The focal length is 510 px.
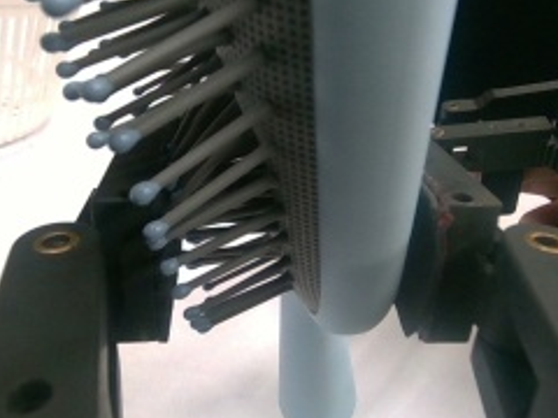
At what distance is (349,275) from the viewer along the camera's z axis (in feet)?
0.288

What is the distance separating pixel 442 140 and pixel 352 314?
0.458 ft

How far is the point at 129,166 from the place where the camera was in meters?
0.089

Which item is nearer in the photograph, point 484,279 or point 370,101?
point 370,101

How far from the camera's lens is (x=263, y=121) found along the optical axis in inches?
3.00

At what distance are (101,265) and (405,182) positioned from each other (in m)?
0.046

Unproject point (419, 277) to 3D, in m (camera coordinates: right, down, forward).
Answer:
(0.025, 0.012, 0.092)

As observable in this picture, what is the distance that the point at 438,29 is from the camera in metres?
0.061

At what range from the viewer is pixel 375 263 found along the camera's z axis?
86 mm

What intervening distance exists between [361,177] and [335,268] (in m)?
0.020

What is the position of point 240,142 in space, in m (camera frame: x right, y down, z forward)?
(-0.006, -0.011, 0.081)

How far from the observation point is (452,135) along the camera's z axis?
213 millimetres

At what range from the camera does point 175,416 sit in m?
0.207

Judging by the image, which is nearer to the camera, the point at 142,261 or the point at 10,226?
the point at 142,261

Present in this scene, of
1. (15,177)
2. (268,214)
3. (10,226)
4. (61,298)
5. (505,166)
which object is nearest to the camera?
(61,298)

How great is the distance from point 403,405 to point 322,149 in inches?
8.90

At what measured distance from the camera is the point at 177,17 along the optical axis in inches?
2.74

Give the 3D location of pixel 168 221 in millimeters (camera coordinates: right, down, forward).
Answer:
(-17, 2, 78)

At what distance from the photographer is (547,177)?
227 millimetres

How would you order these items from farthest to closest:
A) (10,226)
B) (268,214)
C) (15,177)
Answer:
(15,177) → (10,226) → (268,214)

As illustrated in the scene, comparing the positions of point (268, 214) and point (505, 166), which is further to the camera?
point (505, 166)

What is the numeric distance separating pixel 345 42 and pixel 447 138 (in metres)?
0.165
